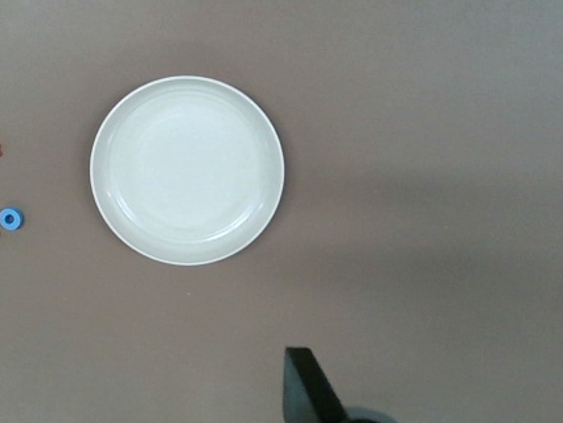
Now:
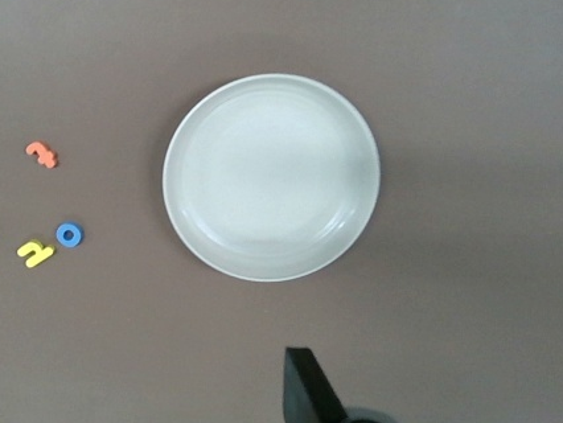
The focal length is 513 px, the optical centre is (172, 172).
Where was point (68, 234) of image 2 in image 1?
[9, 218]
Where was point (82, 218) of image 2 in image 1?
[22, 204]
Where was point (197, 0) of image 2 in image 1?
[123, 10]
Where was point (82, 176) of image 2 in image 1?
[22, 166]
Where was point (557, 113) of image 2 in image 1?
[444, 118]
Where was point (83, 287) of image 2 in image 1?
[23, 267]
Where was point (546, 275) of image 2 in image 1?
[440, 267]
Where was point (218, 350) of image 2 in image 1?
[145, 330]
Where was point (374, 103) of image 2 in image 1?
[281, 106]
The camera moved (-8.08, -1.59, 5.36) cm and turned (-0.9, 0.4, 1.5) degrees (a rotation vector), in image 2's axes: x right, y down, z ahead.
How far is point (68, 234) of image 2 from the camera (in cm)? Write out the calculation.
Same point in image 1: (9, 218)
Lens distortion: small
Without the rotation = (9, 218) rotated by (0.9, -0.4, -1.5) degrees = (6, 214)
Disparity in x = 6 − 68 = -62 px
Pixels from centre = 6 − 172 = -166 px
Depth = (focal length × move right − pixels from centre × move ahead) / disparity = (513 × (-8.08) − (-166) × 5.36) / (-62) = (-4145.04 − (-889.76)) / (-62) = -3255.28 / (-62) = 52.5 cm
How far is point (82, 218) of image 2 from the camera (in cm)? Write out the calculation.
Same point in image 1: (22, 204)
Lens distortion: small
Without the rotation = (22, 204) rotated by (0.9, -0.4, -1.5) degrees = (19, 200)
Disparity in x = 19 − 82 = -63 px
Pixels from centre = 19 − 172 = -153 px
Depth = (focal length × move right − pixels from centre × move ahead) / disparity = (513 × (-8.08) − (-153) × 5.36) / (-63) = (-4145.04 − (-820.08)) / (-63) = -3324.96 / (-63) = 52.8 cm
